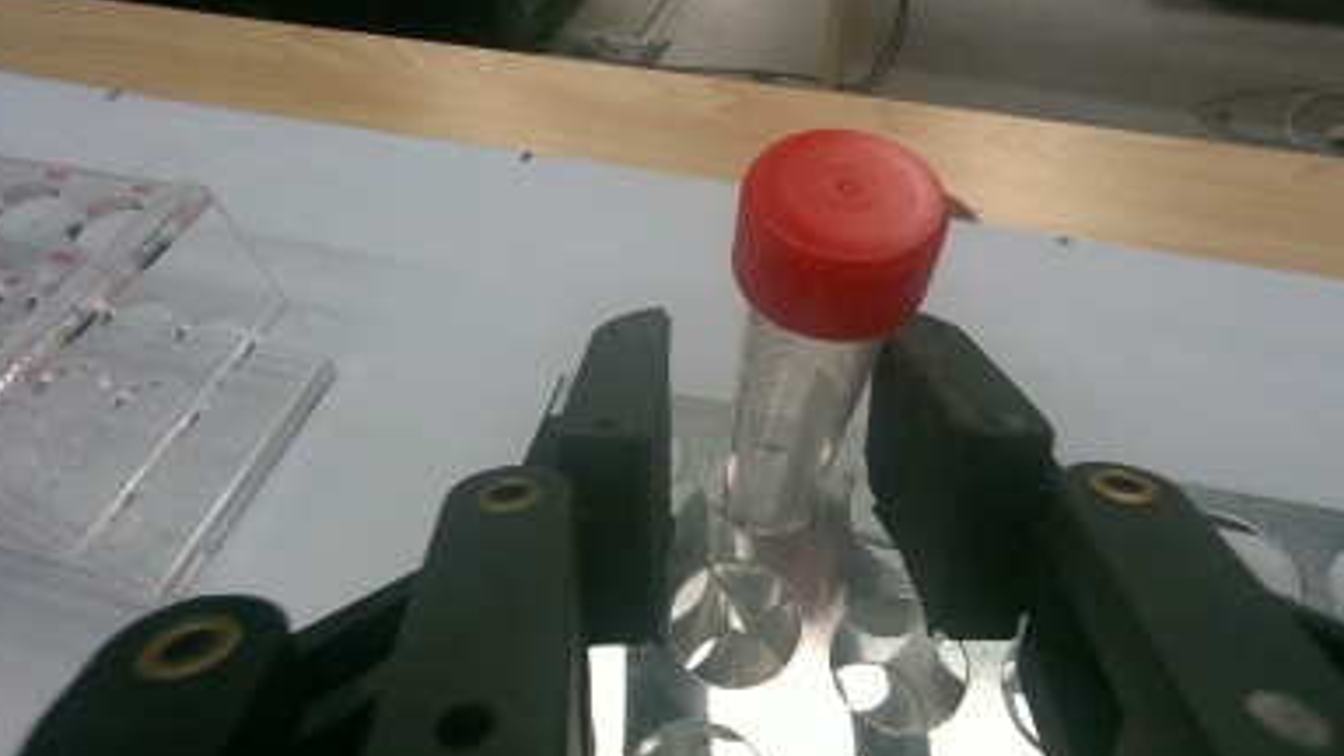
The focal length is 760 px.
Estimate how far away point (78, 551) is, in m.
0.168
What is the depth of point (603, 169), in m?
0.292
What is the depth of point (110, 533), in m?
0.174
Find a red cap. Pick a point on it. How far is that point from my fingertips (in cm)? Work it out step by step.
Where the fingertips would meet: at (776, 425), depth ≈ 11.2 cm
Red cap: at (845, 211), depth ≈ 7.3 cm
Ahead = object depth − fingertip depth = 7.3 − 11.2 = -3.9 cm
Right of the fingertips ≈ 0.3 cm
Down from the fingertips ≈ -2.3 cm
Straight-line distance = √(ahead² + right² + down²) = √((-3.9)² + 0.3² + (-2.3)²) = 4.5 cm
